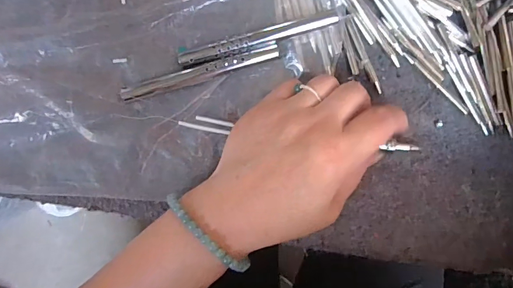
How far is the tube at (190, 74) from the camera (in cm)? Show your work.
Edge pixels: (120, 97), (278, 51)
Real size ≈ 11.3 cm
Apparent size = √((278 - 120)² + (97 - 51)²) = 165 px
Focal length ≈ 380 px
Depth = focal length × real size / apparent size = 380 × 11.3 / 165 = 26.0 cm
